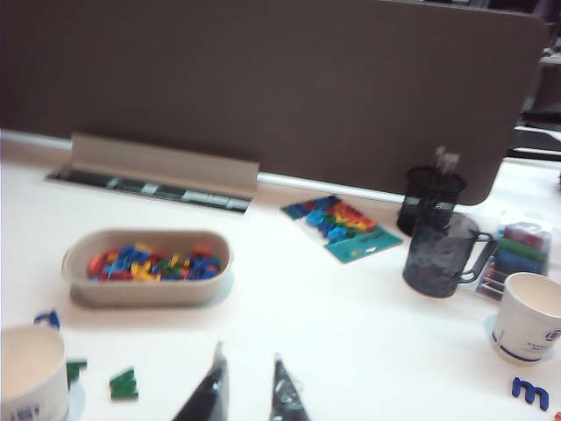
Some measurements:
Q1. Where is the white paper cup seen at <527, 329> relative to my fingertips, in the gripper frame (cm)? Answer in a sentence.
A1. Move 25.8 cm to the right, 24.5 cm down and 23.5 cm forward.

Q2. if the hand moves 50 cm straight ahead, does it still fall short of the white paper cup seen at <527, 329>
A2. No

